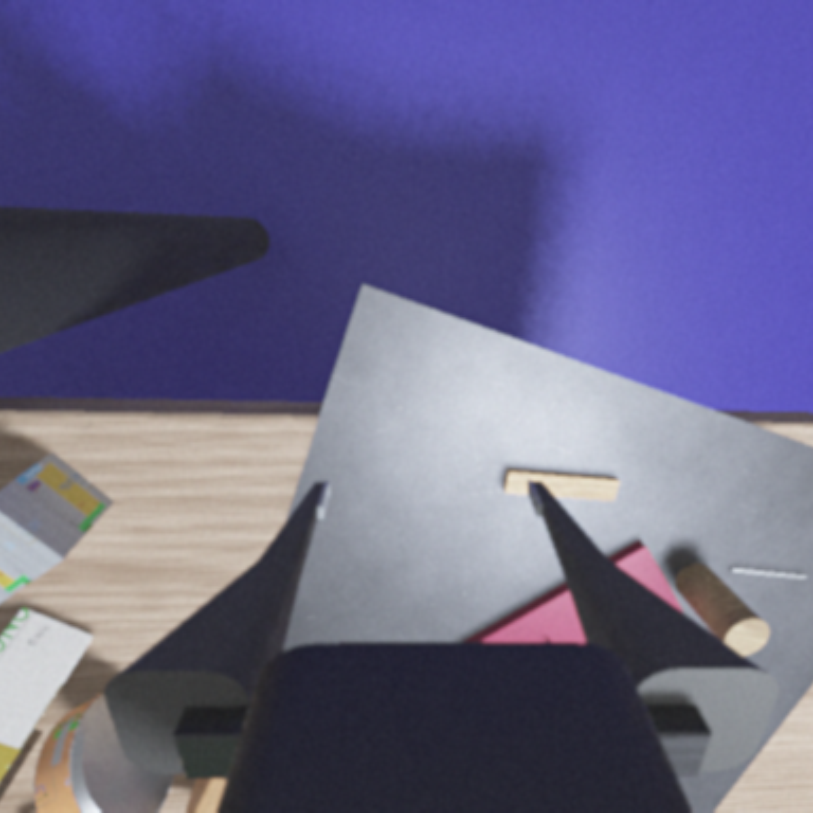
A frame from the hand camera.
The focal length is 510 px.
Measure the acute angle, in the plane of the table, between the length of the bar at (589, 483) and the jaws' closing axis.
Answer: About 8°.
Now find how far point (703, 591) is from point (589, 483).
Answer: About 4.6 in.
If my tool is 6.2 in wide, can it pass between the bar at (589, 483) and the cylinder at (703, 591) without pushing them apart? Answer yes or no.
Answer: No.
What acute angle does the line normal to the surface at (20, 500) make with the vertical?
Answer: About 90°.
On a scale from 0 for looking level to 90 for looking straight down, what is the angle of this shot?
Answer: About 70°.
